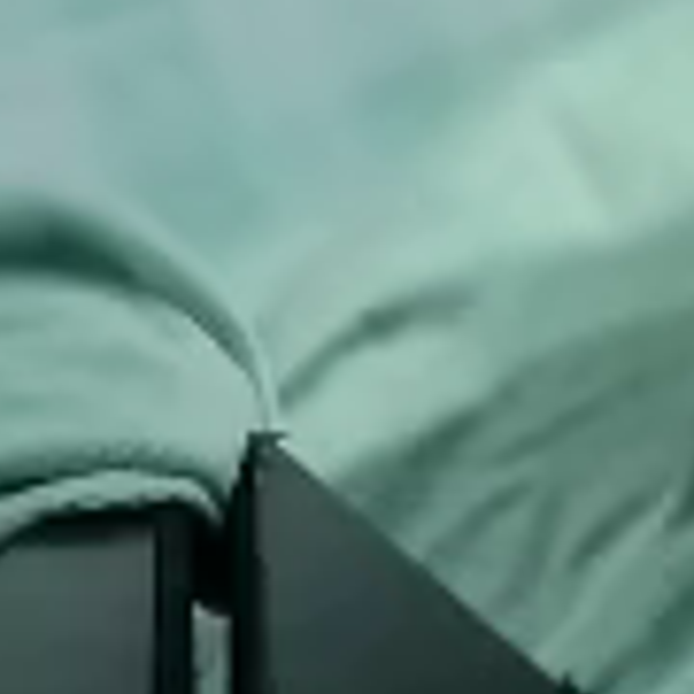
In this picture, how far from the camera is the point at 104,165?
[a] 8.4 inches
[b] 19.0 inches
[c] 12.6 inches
[b] 19.0 inches
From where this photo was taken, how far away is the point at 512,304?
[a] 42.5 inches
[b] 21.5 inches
[b] 21.5 inches
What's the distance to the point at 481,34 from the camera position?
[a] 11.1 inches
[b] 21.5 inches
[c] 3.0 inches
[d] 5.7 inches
[b] 21.5 inches
